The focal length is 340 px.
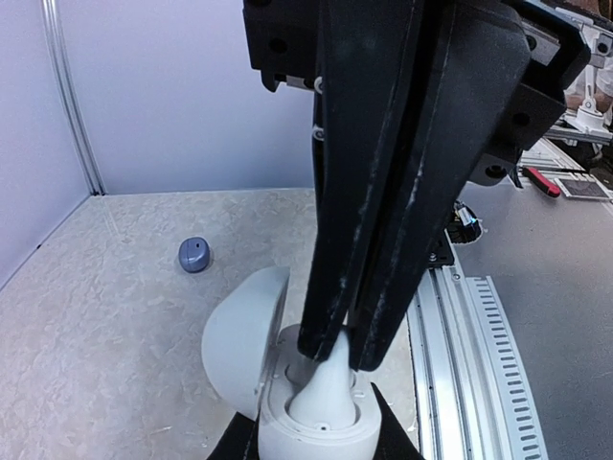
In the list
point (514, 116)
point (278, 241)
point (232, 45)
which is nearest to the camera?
point (514, 116)

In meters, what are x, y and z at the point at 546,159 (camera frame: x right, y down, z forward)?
(0.639, -0.190, 0.735)

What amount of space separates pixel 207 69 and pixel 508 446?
30.05 inches

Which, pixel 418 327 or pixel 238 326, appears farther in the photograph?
pixel 418 327

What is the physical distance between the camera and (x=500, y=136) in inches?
3.78

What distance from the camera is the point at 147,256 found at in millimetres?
516

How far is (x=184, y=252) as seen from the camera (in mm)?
482

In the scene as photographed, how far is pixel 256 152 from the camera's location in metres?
0.714

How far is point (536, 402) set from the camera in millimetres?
262

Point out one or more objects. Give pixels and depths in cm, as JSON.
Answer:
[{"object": "metal rail", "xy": [460, 355], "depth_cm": 32.9}, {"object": "white charging case", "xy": [279, 422], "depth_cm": 6.5}, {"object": "dark purple-grey bud", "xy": [193, 255], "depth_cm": 47.5}, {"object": "white earbud", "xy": [327, 388], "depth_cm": 6.8}]

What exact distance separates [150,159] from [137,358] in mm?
540

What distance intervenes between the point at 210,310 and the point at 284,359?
360 millimetres

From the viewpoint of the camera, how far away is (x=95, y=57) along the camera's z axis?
0.602 metres

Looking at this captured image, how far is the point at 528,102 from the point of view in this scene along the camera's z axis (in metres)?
0.080

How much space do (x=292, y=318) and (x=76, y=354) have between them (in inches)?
11.58

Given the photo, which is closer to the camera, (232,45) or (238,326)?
(238,326)

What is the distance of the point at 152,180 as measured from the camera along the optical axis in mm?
780

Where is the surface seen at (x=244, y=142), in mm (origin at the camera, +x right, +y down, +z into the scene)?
(-135, -189, 703)
